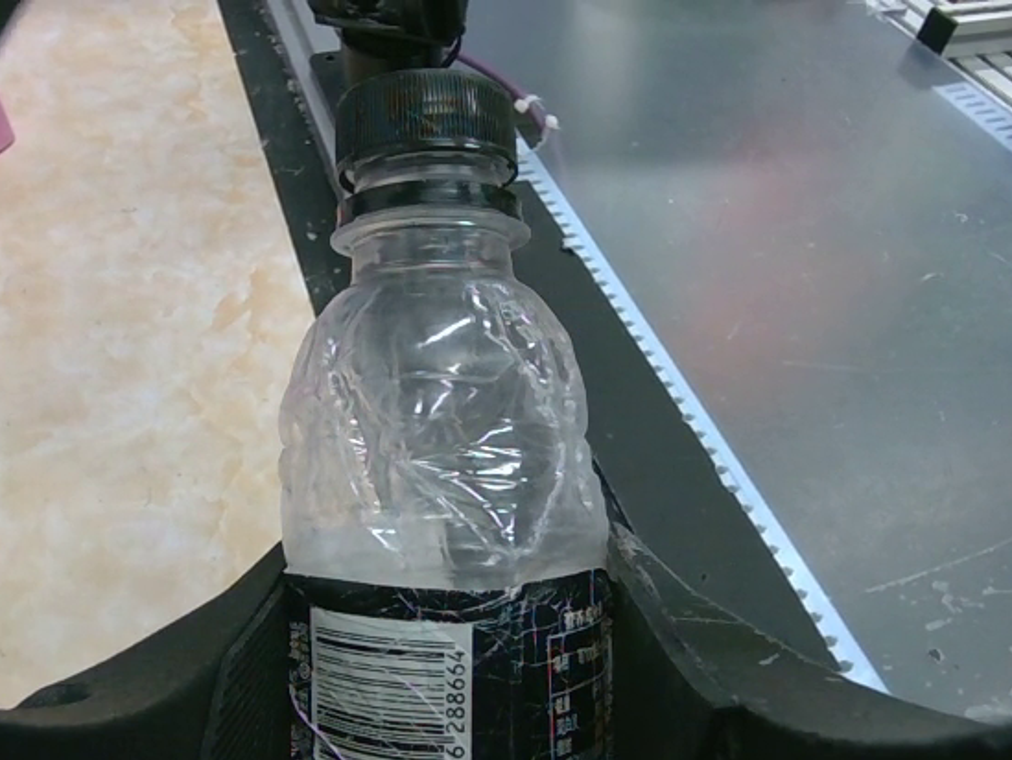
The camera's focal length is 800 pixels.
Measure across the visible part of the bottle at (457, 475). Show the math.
Real size ≈ 4.6 cm
Endpoints: (283, 481), (594, 471)
Size in the image = √((594 − 283)² + (481 − 471)²) = 311 px
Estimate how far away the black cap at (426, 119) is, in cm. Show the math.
Real size ≈ 2.8 cm
Endpoints: (335, 128), (515, 111)
Size in the image = √((515 − 335)² + (128 − 111)²) = 181 px
Depth = focal length × real size ÷ size in the image = 800 × 2.8 ÷ 181 = 12.4 cm
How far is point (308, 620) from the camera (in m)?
0.112
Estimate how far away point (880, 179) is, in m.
0.527
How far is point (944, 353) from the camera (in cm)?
42.7
